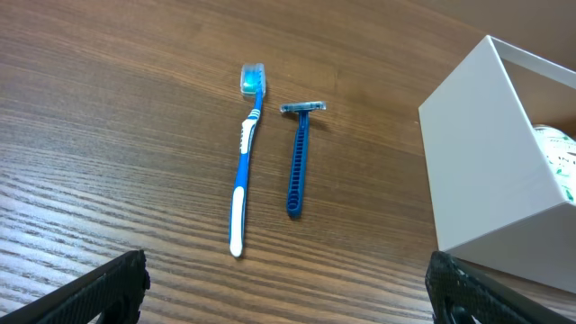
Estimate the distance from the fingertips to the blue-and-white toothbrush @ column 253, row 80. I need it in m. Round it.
About 0.22 m
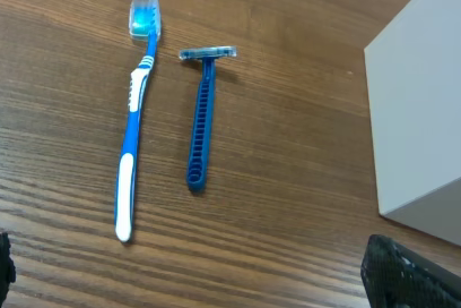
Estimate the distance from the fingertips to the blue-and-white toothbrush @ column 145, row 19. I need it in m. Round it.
About 0.22 m
